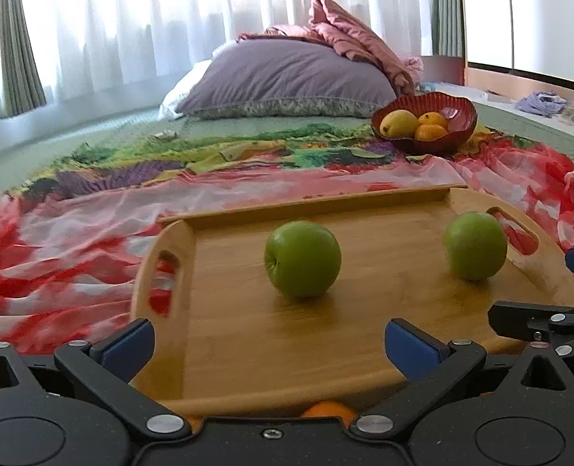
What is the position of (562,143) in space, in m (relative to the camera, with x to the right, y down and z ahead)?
(0.679, -0.217, 0.662)

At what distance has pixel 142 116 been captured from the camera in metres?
1.29

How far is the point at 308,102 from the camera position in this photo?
3.113ft

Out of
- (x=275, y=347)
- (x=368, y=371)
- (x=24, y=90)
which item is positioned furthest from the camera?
(x=24, y=90)

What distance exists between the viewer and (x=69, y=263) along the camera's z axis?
32.7cm

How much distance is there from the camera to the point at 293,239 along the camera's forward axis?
0.26 m

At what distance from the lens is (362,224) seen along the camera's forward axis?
0.37m

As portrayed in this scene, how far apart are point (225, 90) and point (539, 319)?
1034 millimetres

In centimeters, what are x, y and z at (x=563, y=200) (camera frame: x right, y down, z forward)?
(39.7, -4.7, 39.6)

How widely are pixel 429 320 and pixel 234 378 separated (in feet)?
0.48

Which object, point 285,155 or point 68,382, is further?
point 285,155

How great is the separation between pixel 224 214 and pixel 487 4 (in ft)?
5.45

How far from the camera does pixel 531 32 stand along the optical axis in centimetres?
101.4

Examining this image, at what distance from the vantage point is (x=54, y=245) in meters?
0.38

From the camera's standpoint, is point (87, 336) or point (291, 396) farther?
point (87, 336)

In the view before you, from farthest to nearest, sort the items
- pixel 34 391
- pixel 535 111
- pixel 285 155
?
pixel 535 111, pixel 285 155, pixel 34 391

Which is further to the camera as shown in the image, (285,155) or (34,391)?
(285,155)

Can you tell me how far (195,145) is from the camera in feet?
2.37

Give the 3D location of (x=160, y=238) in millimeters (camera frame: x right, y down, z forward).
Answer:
(-117, 5, 316)

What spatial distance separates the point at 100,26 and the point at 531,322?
72.69 inches

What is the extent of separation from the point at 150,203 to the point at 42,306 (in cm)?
23.0

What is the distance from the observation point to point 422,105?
0.71m

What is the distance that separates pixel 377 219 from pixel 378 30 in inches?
62.71
